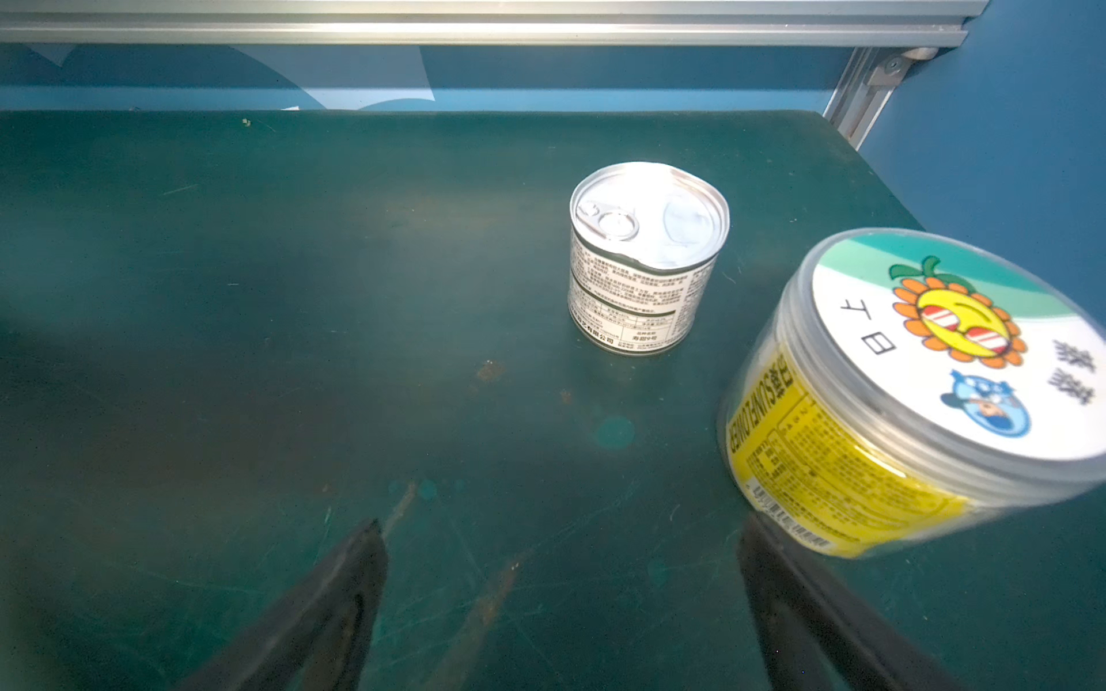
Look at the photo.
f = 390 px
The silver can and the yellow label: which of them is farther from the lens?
silver can
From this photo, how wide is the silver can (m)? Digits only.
0.069
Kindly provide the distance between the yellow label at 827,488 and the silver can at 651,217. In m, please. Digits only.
0.127
